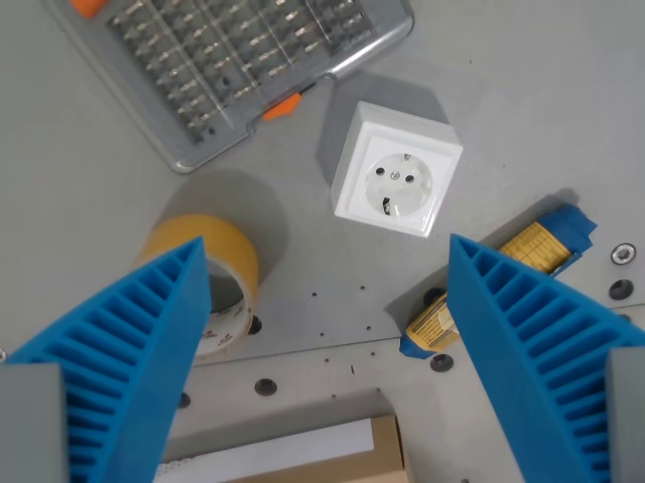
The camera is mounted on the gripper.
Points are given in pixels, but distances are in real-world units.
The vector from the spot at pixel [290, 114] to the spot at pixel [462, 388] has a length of 10.3 inches.
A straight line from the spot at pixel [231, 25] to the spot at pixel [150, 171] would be 4.4 inches long.
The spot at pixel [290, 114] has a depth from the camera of 15.2 inches.
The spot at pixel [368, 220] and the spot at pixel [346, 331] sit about 4.9 inches from each other.
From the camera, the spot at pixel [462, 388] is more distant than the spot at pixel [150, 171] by 3.5 inches.
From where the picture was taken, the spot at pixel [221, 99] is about 14.4 inches away.
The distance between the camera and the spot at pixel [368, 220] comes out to 14.6 inches.
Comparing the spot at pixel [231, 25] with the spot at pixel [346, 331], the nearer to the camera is the spot at pixel [231, 25].
